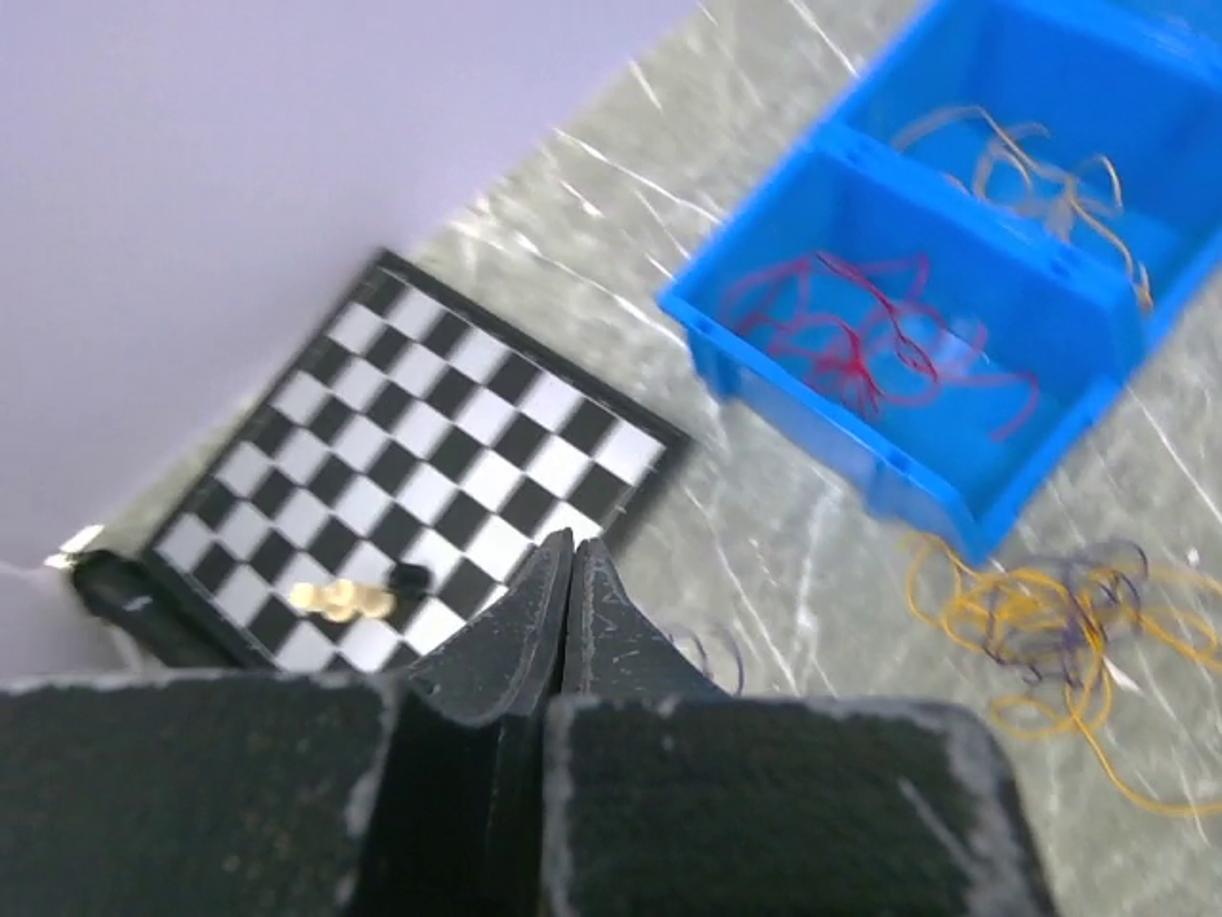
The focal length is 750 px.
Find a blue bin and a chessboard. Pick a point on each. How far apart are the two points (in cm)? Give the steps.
Blue bin: pixel (1121, 85), depth ≈ 45.8 cm
Chessboard: pixel (426, 438), depth ≈ 56.2 cm
Offset across the image ≈ 50.3 cm
Depth offset = 56.2 - 45.8 = 10.4 cm
Straight-line distance = √(offset across the image² + depth offset²) = √(50.3² + 10.4²) = 51.4 cm
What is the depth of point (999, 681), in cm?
45.2
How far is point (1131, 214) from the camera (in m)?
0.517
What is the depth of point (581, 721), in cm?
3.4
